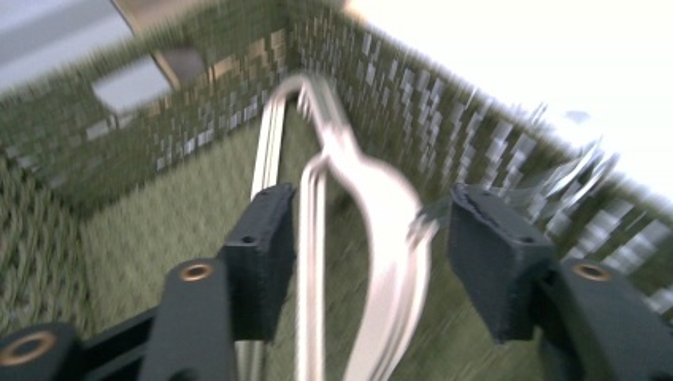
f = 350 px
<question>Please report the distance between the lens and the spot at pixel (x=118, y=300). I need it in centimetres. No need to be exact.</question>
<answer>26</answer>
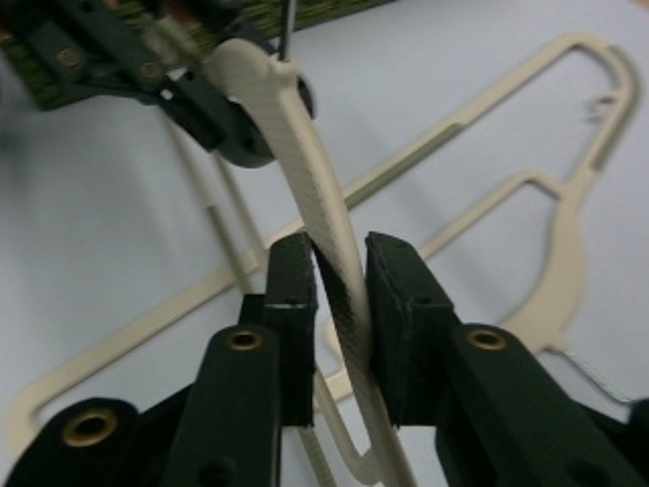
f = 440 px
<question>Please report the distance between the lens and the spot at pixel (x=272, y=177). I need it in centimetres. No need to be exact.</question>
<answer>26</answer>
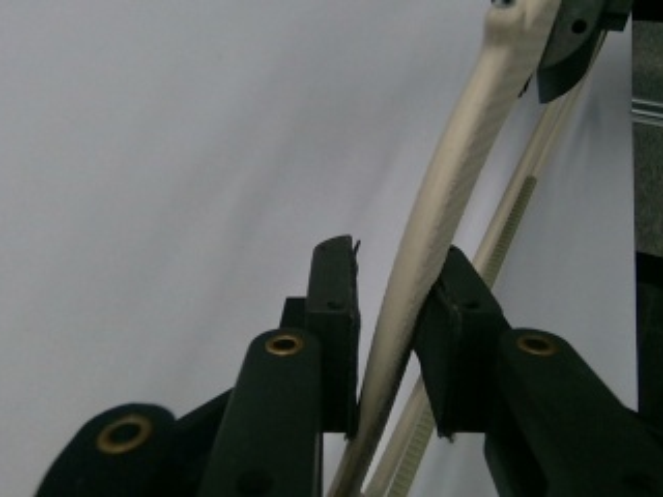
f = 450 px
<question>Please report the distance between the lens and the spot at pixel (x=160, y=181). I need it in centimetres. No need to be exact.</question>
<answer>26</answer>
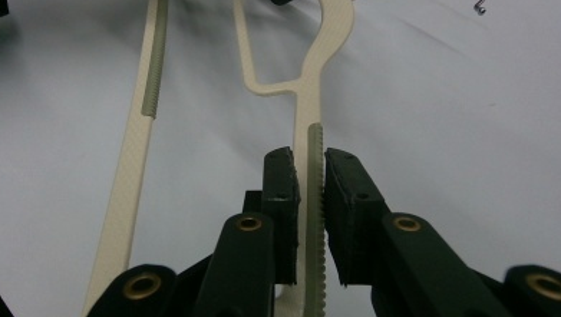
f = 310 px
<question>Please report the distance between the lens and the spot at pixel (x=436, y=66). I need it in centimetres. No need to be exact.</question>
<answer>22</answer>
